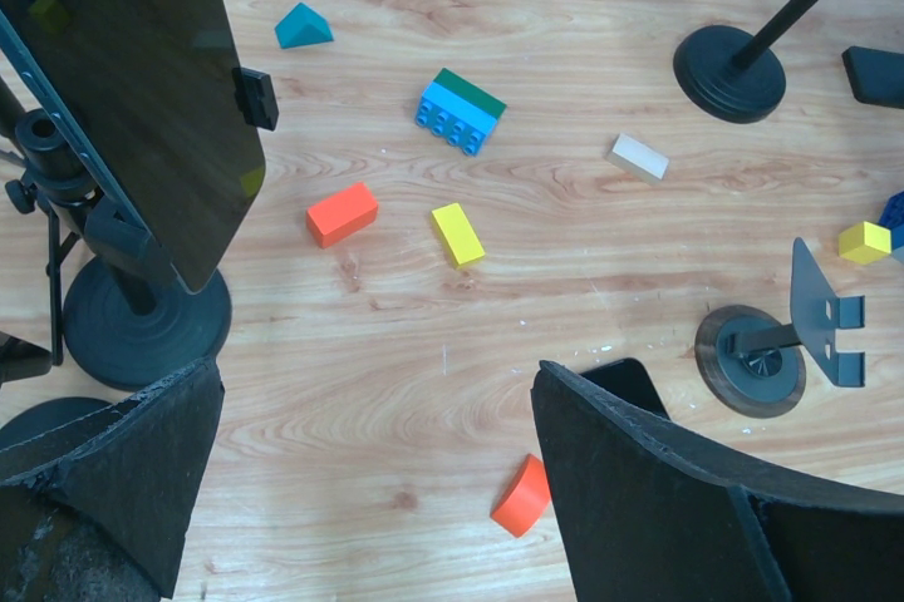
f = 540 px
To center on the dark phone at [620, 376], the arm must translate right.
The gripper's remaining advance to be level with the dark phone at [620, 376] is five inches.
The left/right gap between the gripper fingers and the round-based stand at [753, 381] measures twelve inches right.
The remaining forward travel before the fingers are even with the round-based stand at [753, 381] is six inches.
